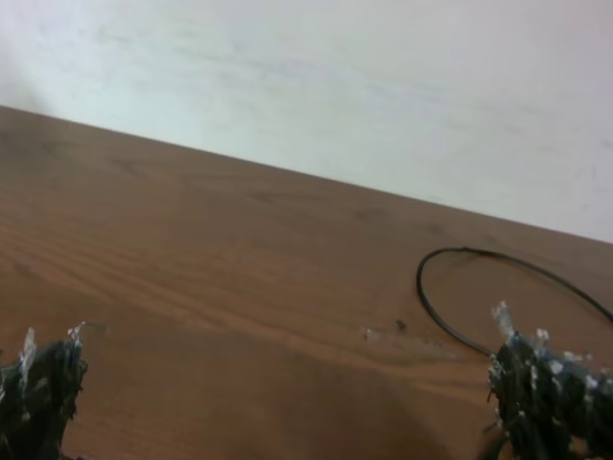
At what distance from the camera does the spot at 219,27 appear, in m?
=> approx. 0.554 m
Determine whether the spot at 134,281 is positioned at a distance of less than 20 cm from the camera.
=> nope
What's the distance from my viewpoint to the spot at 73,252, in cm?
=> approx. 38.0 cm
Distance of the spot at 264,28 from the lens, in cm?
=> approx. 54.7 cm
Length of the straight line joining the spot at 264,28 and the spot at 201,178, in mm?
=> approx. 217 mm
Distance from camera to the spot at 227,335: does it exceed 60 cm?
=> nope
